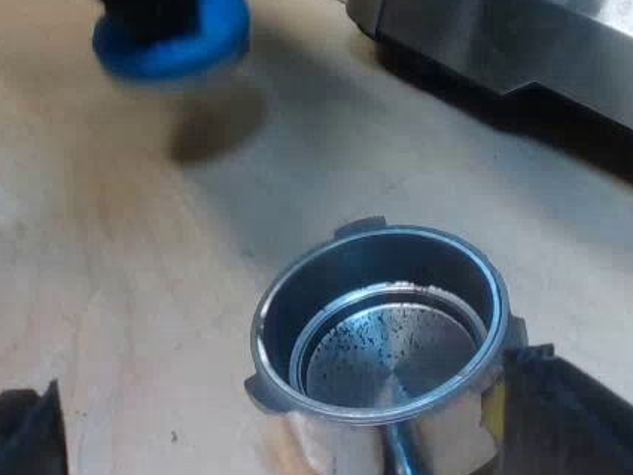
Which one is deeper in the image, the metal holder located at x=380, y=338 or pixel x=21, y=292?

pixel x=21, y=292

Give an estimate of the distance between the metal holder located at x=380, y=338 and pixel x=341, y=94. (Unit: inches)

approximately 5.3 in

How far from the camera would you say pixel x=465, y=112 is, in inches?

approximately 12.8 in

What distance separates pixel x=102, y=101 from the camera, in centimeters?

approximately 33.7 cm

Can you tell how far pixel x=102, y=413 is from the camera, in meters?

approximately 0.241 m

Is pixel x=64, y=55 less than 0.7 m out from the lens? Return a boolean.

true

